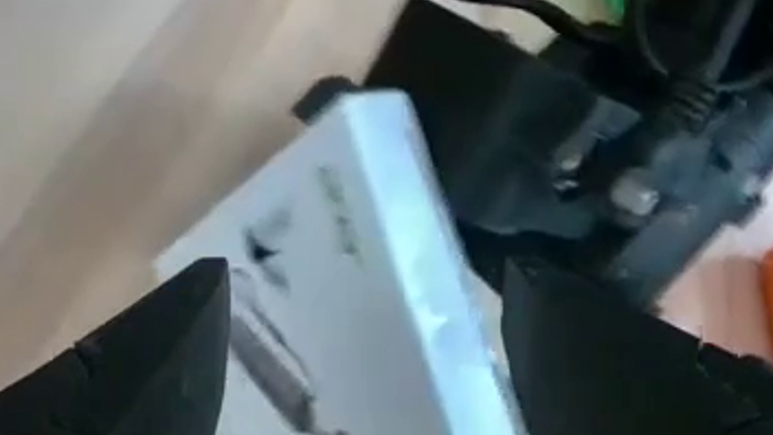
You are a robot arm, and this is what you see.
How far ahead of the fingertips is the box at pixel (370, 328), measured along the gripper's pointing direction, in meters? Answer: Roughly 0.018 m.
